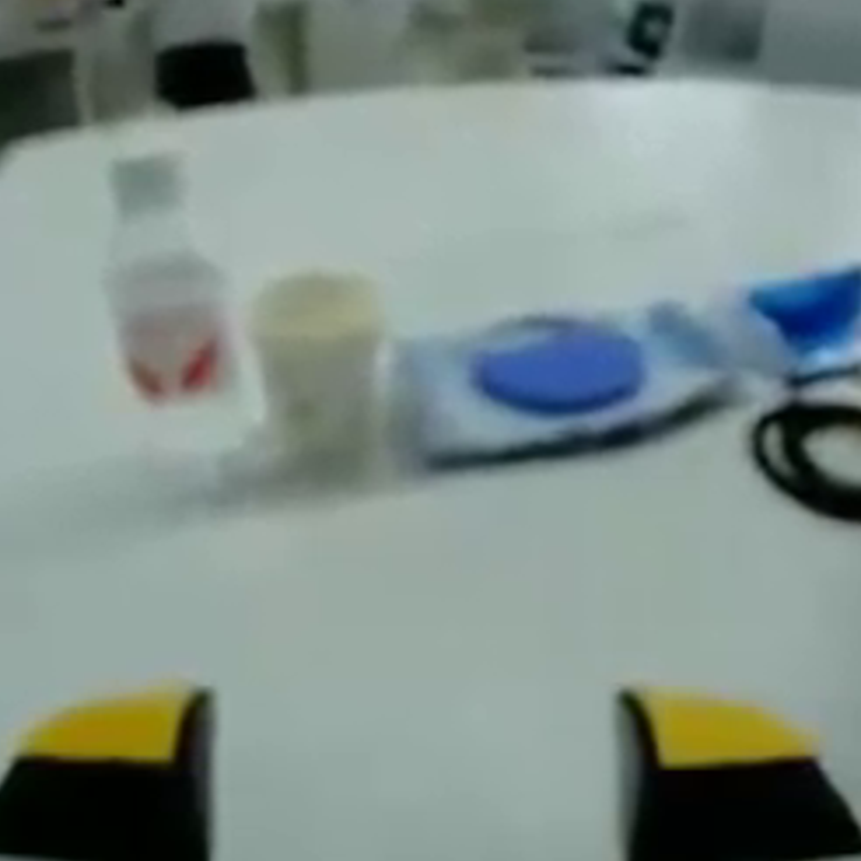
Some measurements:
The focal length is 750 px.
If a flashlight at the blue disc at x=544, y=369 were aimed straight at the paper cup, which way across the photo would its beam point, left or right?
left
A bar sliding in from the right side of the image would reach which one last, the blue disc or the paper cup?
the paper cup
